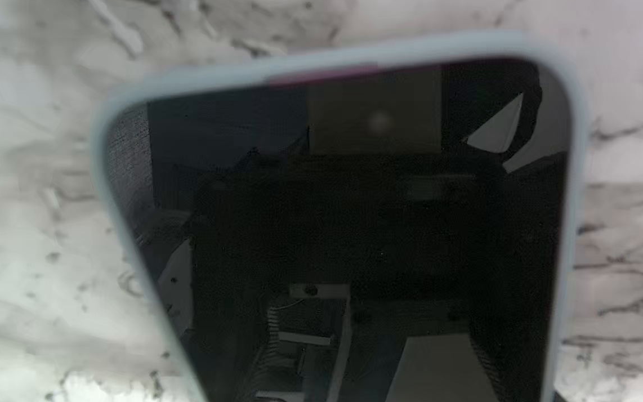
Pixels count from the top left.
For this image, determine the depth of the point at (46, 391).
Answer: 10.5 centimetres.
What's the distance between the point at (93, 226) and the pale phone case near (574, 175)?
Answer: 9.3 centimetres.
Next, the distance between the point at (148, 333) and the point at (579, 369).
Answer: 10.2 centimetres.
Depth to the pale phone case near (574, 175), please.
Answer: 6.3 centimetres.
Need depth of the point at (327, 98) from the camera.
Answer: 6.3 centimetres.
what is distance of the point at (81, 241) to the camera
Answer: 8.3 centimetres.
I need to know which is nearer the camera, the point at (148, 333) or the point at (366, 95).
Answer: The point at (366, 95).
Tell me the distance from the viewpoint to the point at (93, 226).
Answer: 8.1 centimetres.
